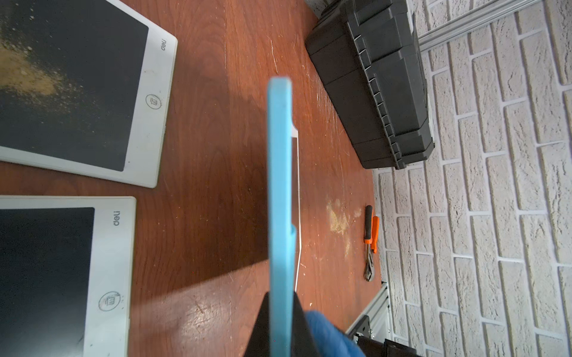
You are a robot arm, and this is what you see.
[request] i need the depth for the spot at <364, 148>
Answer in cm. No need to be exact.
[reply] 57
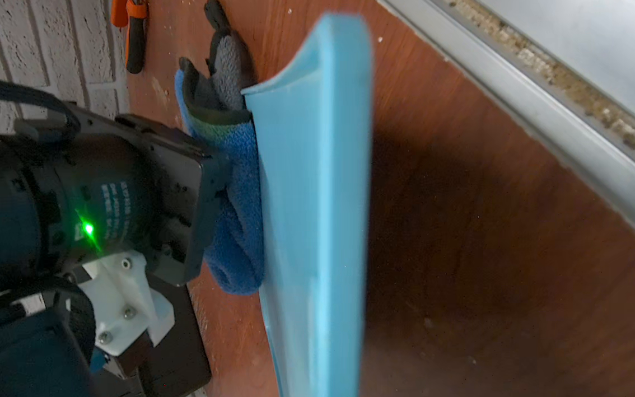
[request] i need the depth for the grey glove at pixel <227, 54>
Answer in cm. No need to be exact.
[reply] 27
